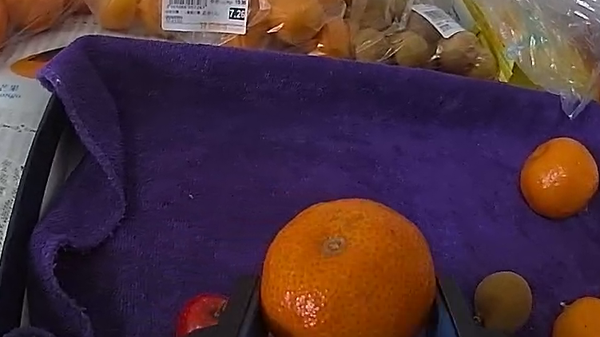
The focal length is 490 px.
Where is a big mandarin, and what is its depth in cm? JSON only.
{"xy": [347, 273], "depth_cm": 10.2}
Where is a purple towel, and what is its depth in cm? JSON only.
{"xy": [205, 147], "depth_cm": 21.9}
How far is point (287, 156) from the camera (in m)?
0.232
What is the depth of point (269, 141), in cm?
23.6
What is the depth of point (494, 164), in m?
0.276
